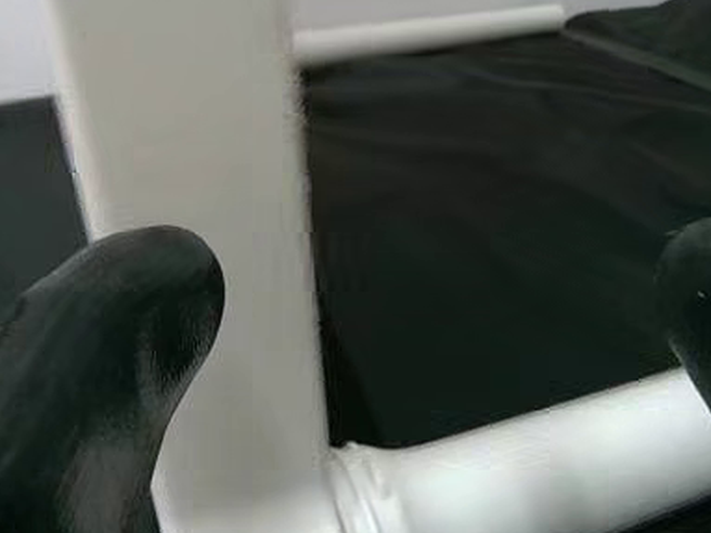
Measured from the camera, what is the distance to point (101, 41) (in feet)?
0.349

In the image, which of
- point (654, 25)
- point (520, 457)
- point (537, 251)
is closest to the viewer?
point (520, 457)

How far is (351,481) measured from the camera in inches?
6.53

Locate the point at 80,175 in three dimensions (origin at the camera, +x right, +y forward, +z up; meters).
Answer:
(-0.042, 0.117, 0.014)

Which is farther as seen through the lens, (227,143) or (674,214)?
(674,214)

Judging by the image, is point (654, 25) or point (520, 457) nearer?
point (520, 457)

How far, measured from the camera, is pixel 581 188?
0.378 m

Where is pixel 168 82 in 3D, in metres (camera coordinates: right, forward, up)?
(-0.028, 0.111, 0.027)

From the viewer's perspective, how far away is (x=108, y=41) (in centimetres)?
10.7

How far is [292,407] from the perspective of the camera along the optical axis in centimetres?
14.4

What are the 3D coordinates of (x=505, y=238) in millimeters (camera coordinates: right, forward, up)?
(68, 341, 13)

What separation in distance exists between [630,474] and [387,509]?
0.197ft

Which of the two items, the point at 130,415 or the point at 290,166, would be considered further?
the point at 290,166

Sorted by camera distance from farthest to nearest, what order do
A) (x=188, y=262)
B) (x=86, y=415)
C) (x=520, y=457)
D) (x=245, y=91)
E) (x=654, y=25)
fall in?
(x=654, y=25) > (x=520, y=457) > (x=245, y=91) > (x=188, y=262) > (x=86, y=415)

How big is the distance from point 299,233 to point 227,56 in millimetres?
33

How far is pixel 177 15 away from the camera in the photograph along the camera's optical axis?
0.352 ft

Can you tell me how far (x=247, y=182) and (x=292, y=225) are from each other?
11 mm

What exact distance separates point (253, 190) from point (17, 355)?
62mm

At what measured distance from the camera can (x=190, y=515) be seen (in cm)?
14.9

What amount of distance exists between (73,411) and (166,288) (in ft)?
0.073

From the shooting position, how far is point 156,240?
9.1 cm

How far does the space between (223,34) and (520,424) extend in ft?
0.403

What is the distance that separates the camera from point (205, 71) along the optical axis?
11.2cm
